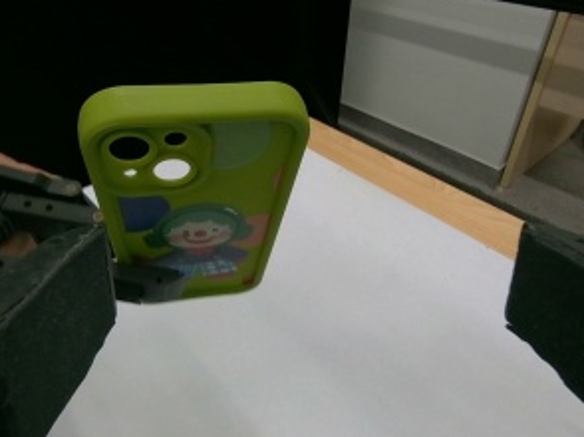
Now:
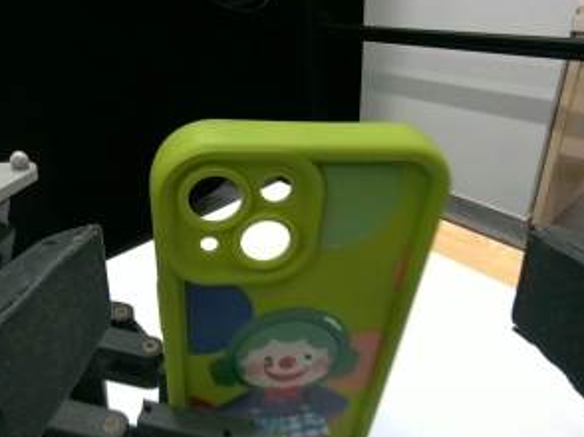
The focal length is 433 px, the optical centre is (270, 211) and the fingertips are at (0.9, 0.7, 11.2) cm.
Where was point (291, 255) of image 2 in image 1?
[192, 177]
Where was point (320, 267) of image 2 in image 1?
[216, 180]
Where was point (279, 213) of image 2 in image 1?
[180, 154]
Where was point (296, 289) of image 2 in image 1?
[200, 193]
